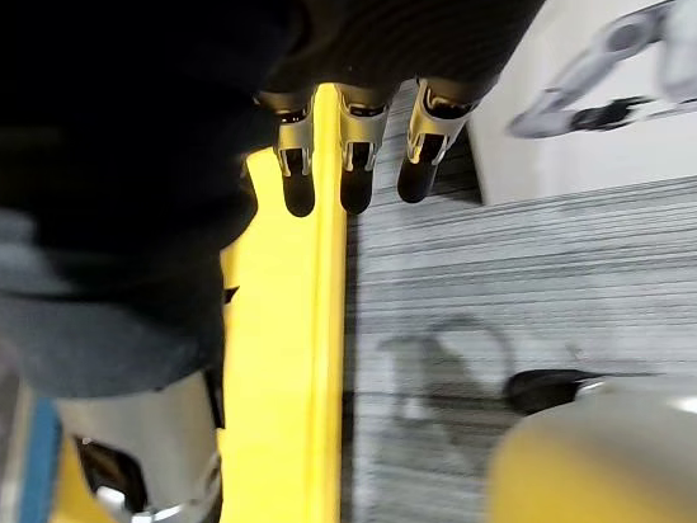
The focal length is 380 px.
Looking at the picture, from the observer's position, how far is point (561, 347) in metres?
0.53

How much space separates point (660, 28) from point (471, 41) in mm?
341

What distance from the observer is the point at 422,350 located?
23.83 inches

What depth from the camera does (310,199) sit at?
0.565ft

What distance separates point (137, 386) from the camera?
5.9cm

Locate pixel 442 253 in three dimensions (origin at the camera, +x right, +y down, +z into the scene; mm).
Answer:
(150, -13, 627)

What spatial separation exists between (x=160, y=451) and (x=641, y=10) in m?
0.39

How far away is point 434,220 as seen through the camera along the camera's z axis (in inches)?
25.36

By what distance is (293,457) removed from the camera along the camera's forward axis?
1.442ft

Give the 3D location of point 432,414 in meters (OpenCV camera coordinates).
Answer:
(0.124, 0.230, 0.578)

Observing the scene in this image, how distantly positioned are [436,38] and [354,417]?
2.071ft

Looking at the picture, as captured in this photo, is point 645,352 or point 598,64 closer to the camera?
point 598,64

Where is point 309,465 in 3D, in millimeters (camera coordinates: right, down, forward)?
(-46, 236, 437)

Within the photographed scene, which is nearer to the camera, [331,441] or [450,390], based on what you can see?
[331,441]

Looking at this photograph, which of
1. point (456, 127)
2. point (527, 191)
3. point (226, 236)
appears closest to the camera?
point (226, 236)

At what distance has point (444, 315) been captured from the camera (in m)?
0.60

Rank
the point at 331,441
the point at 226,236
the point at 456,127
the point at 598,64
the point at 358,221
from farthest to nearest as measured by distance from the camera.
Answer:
the point at 358,221 → the point at 331,441 → the point at 598,64 → the point at 456,127 → the point at 226,236

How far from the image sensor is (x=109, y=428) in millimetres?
60

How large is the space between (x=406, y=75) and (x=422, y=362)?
0.57m

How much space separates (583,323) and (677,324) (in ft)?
0.32

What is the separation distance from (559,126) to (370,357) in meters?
0.42

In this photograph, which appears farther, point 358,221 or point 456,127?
point 358,221

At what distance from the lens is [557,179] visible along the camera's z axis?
0.54 m
